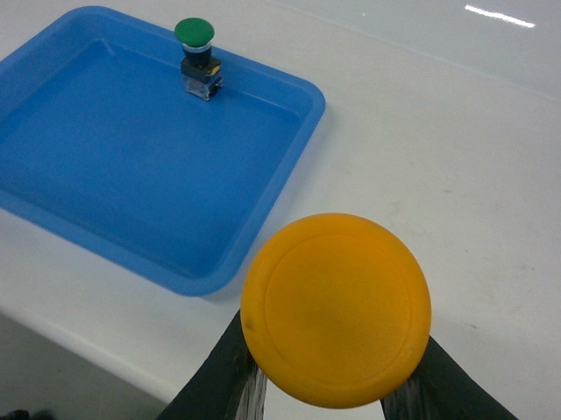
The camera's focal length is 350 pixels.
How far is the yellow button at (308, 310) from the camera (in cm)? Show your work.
Real size ≈ 3.8 cm
Edges: (241, 310), (429, 310)
Size in the image = 429 - 241 = 188 px
Distance from the camera = focal length × real size / size in the image = 350 × 3.8 / 188 = 7.1 cm
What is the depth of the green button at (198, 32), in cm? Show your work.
Real size ≈ 3.7 cm
Edges: (174, 32), (213, 32)
Size in the image = 213 - 174 = 39 px
Distance from the camera = focal length × real size / size in the image = 350 × 3.7 / 39 = 33.2 cm
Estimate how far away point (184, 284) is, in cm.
26.7
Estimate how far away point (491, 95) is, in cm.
45.0
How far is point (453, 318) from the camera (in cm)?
30.6
